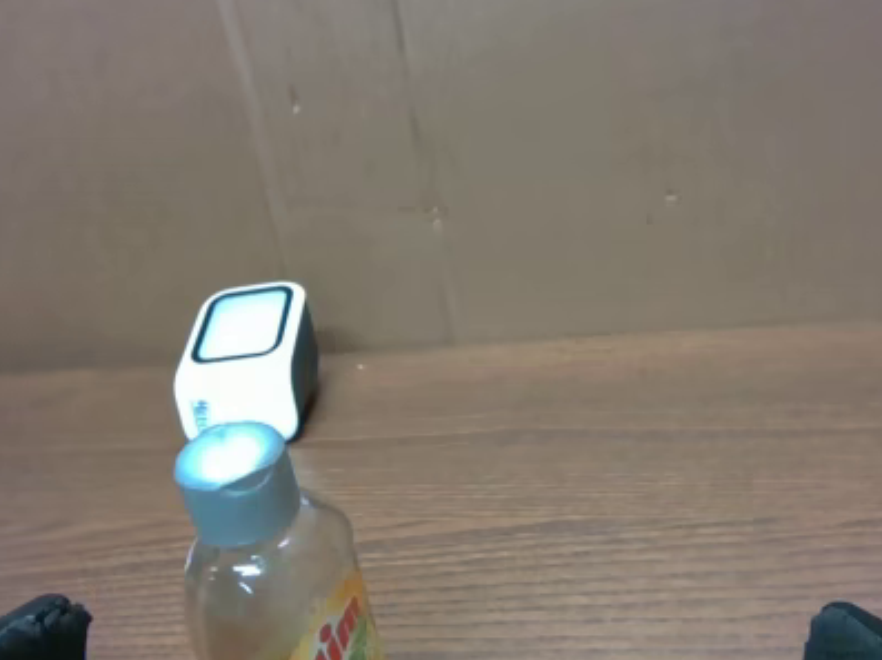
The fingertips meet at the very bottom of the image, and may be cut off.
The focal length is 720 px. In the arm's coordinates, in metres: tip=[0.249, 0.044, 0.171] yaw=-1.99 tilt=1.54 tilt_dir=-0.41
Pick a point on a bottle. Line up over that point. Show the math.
Bottle: pixel (287, 652)
Where the gripper would land: below the picture
Offset right in the picture: about -0.064 m
Offset up in the picture: about 0.079 m
Picture right, in the arm's axes = (cos(yaw), sin(yaw)) = (cos(-1.99), sin(-1.99)) = (-0.407, -0.913)
Picture up, in the arm's axes = (-sin(yaw), cos(yaw)) = (0.913, -0.407)
Move = offset right * picture right + offset up * picture up = -0.064 * (-0.407, -0.913) + 0.079 * (0.913, -0.407) = (0.098, 0.026) m
Target = tip + move = (0.249, 0.044) + (0.098, 0.026) = (0.347, 0.070) m
Distance to move = sqrt(0.098^2 + 0.026^2) = 0.101 m
Already lined up (within 0.02 m)? 0.101 >= 0.02, so no
